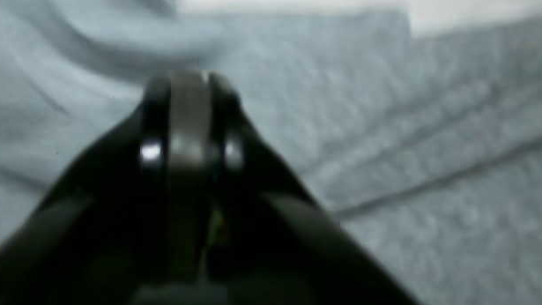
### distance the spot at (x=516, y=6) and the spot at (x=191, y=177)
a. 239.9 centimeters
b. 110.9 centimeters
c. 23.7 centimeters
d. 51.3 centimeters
c.

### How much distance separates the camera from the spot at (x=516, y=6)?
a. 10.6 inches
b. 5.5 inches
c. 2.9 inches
a.

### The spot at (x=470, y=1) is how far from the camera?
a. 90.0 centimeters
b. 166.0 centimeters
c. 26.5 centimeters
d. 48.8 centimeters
c.

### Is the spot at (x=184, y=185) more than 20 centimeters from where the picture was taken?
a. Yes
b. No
b.

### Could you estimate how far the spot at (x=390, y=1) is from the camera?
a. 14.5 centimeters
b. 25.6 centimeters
b.

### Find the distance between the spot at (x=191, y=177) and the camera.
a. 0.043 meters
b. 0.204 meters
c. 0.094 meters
c.

